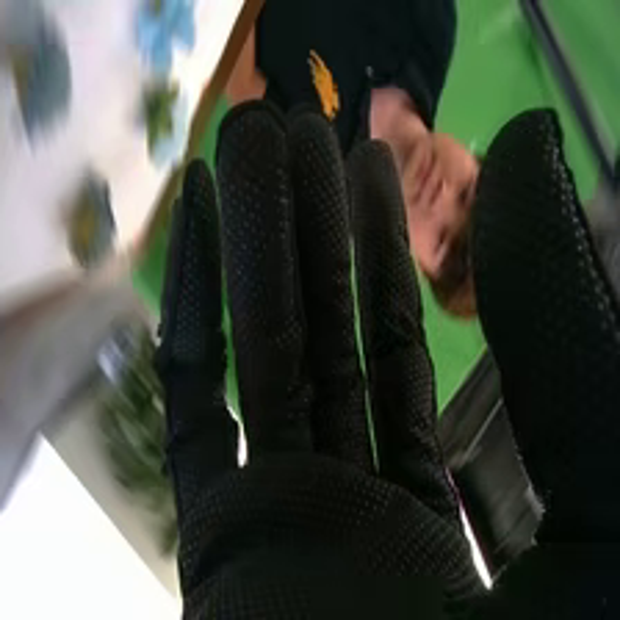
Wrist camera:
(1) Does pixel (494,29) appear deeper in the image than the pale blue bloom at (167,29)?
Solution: yep
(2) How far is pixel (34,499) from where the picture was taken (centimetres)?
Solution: approx. 221.1 centimetres
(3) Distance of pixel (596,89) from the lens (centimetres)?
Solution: approx. 119.2 centimetres
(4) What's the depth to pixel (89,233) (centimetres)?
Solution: approx. 24.2 centimetres
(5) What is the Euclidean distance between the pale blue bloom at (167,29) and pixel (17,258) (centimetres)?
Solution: approx. 13.7 centimetres
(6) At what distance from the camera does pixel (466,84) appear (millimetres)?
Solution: approx. 1219 millimetres
